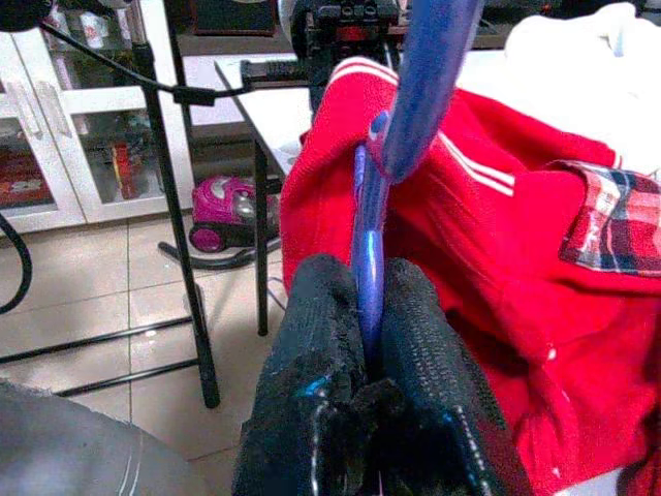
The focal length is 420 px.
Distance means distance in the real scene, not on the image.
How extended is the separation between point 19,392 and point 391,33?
1.241 ft

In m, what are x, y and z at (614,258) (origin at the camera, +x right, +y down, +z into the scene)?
(0.155, 0.007, 0.225)

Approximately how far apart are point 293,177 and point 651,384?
0.699 feet

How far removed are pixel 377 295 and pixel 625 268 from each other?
0.212m

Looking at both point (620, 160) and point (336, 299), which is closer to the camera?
point (336, 299)

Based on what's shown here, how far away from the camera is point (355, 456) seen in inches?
2.18

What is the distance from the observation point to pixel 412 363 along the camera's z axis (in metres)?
0.063

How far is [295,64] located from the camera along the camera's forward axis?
22.1 centimetres

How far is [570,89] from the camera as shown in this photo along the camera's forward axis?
1.167ft

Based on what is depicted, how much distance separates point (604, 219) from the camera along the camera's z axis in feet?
0.749

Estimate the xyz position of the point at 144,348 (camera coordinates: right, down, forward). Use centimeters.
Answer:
(-57.9, 32.0, 129.2)

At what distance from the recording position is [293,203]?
137 mm

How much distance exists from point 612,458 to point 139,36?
0.823 m

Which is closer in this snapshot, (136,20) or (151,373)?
(136,20)

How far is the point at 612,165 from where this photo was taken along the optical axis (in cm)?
29.2

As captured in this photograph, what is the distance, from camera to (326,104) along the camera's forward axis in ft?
0.450

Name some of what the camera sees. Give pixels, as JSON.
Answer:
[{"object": "blue wire", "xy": [369, 249]}]

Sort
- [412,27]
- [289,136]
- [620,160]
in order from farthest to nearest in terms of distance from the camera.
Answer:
[289,136], [620,160], [412,27]
